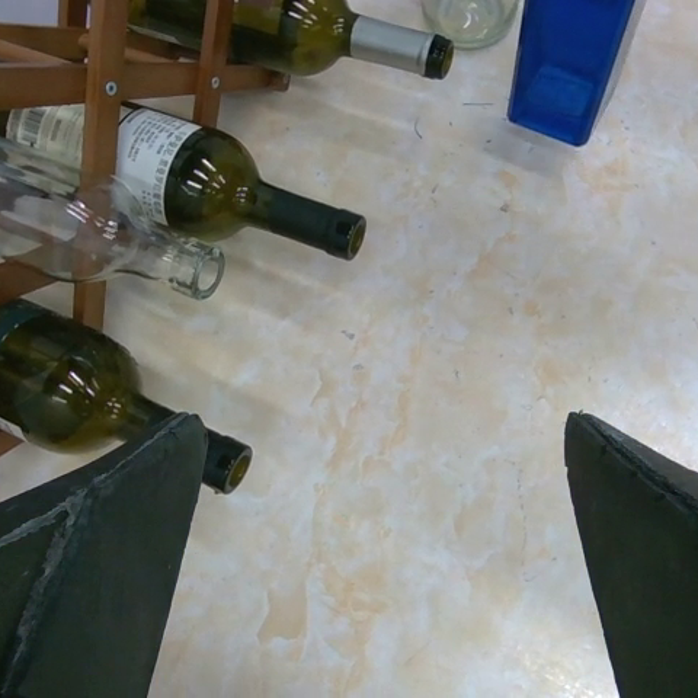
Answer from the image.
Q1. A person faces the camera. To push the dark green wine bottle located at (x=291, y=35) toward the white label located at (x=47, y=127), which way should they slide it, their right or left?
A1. right

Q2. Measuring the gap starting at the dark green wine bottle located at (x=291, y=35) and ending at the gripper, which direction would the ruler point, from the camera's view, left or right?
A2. right

